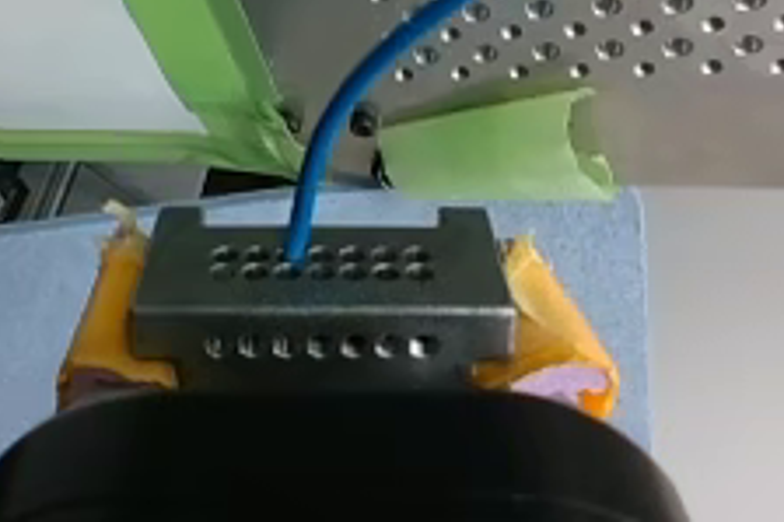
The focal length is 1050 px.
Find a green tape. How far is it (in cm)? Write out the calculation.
Position in the image: (505, 148)
Endpoints: (393, 178), (586, 144)
Apparent size = sqrt((586 - 393)**2 + (178 - 144)**2) = 196 px
Physical size ~ 7.5 cm
Distance from the camera = focal length * physical size / apparent size = 1050 * 7.5 / 196 = 40.2 cm
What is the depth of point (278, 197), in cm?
43.6
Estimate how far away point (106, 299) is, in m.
0.119
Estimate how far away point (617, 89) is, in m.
0.356
